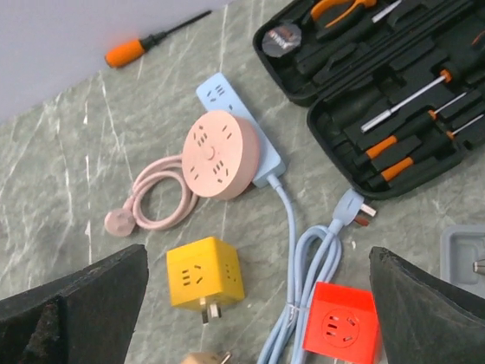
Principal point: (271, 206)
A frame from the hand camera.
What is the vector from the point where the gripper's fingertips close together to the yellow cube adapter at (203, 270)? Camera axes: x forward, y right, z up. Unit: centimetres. (22.4, -6.1, -4.5)
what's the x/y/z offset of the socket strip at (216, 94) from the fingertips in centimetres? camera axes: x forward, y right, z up (33.9, -6.4, 16.3)
